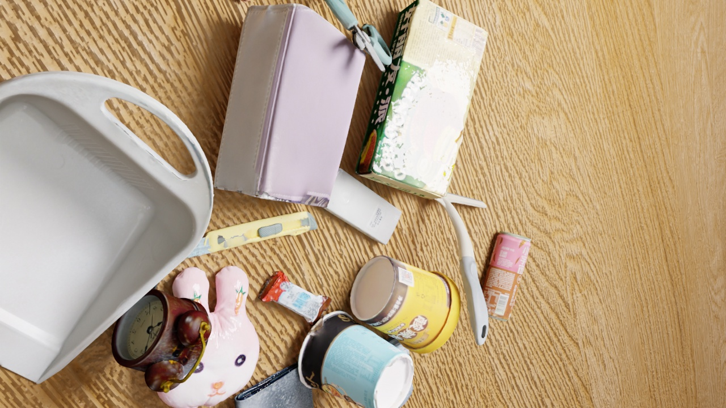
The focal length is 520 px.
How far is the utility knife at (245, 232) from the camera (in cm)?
62.3
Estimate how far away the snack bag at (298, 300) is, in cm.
66.4
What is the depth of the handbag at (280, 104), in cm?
58.1
